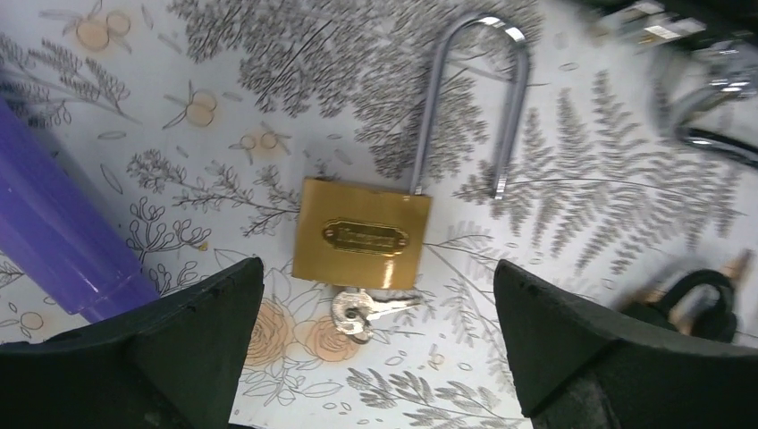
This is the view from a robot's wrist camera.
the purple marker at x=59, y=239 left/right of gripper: left
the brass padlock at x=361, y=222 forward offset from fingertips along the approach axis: 24 millimeters
